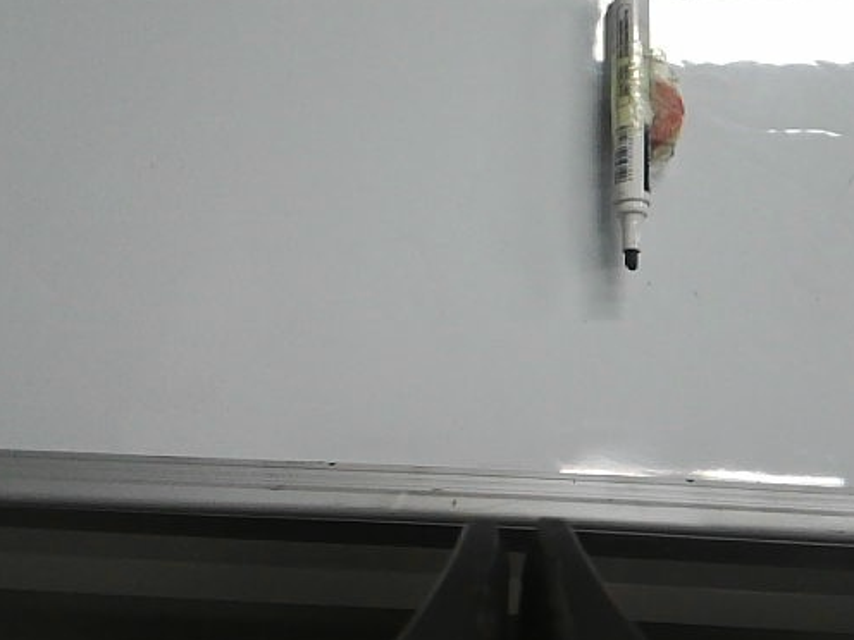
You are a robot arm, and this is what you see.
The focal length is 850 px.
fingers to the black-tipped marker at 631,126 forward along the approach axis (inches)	9.5
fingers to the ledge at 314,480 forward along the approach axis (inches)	7.3
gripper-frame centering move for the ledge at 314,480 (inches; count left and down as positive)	[+2.9, +3.5]
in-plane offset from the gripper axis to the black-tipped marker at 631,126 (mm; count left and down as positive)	[-47, -34]
